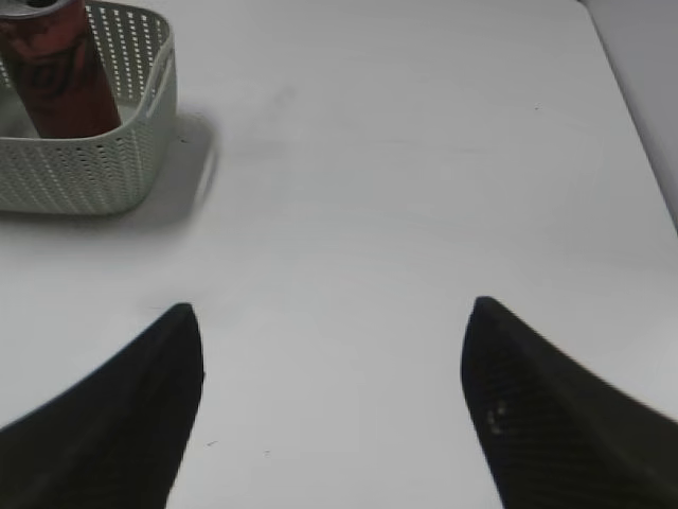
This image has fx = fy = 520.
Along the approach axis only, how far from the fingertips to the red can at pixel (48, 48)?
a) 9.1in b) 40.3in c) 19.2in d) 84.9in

a

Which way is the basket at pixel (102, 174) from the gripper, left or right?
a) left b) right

a

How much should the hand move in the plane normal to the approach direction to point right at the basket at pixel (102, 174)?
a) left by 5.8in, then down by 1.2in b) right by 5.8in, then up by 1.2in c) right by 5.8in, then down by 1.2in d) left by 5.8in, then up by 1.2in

a

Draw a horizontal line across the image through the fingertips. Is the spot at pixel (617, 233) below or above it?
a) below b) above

b

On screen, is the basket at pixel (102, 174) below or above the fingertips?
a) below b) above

b

